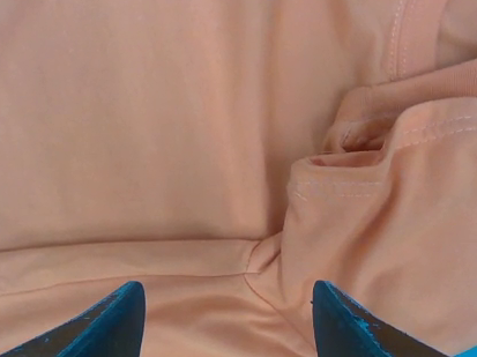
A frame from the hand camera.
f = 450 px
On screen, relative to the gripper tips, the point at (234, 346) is lower.
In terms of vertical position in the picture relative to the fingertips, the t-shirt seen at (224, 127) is further up.
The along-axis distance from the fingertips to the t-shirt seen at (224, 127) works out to 0.110 meters.
